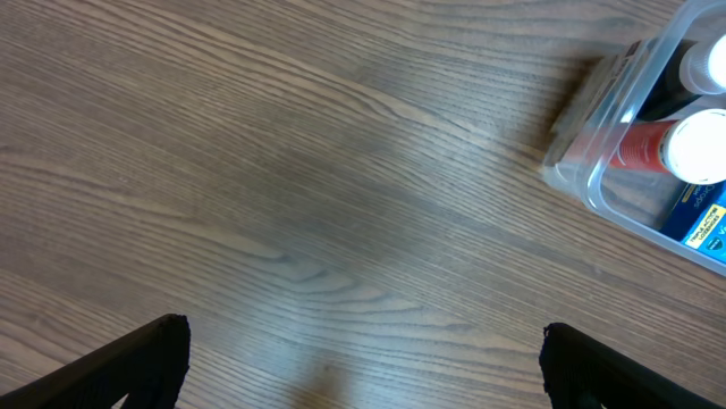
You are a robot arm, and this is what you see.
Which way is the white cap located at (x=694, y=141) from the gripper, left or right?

right

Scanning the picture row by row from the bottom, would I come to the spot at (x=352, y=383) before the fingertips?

yes

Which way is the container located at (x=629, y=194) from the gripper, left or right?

right

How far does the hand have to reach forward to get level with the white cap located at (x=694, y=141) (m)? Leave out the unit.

0.098

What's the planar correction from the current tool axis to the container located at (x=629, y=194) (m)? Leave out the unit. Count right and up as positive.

[0.224, -0.056]

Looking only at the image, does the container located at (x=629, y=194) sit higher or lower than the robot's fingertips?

higher

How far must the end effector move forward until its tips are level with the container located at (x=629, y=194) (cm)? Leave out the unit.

21.2

